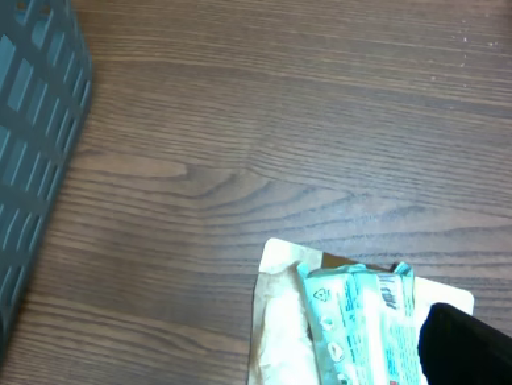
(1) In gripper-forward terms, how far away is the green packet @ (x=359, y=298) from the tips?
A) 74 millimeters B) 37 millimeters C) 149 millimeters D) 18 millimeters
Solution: C
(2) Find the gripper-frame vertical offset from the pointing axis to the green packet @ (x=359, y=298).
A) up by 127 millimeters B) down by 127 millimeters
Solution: B
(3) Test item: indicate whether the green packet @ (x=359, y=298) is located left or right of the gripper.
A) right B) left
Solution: A
